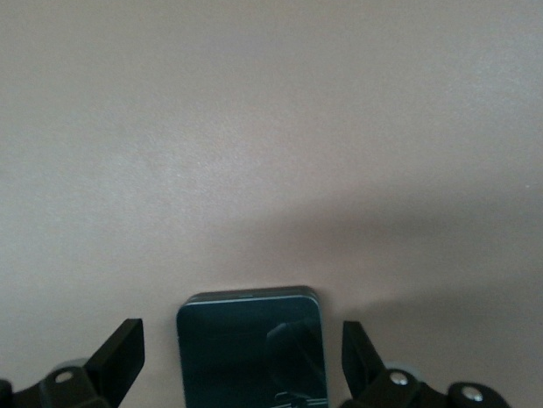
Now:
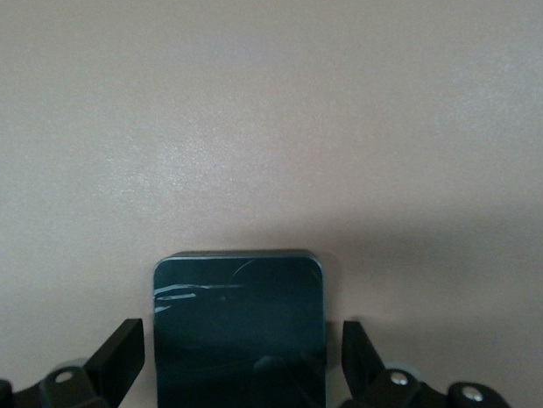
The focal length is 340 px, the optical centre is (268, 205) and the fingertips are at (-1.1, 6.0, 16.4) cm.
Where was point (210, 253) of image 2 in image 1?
[223, 293]
